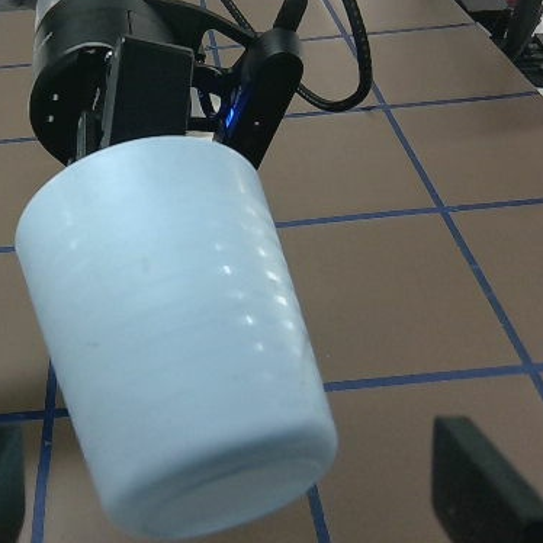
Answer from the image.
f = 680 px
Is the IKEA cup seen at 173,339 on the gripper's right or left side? left
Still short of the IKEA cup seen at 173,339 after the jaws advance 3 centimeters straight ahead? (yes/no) No
